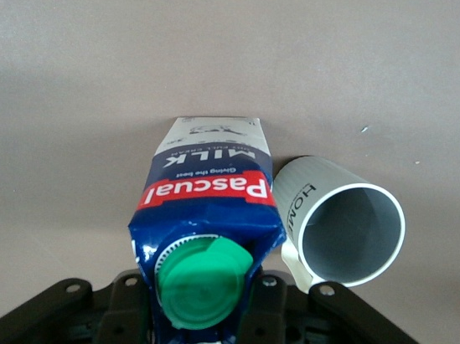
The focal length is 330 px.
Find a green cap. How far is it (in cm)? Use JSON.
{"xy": [200, 277], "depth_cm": 10.7}
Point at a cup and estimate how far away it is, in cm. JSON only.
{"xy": [343, 223], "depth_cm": 29.6}
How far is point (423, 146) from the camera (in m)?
0.33
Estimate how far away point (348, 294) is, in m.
0.11
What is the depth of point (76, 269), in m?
0.32
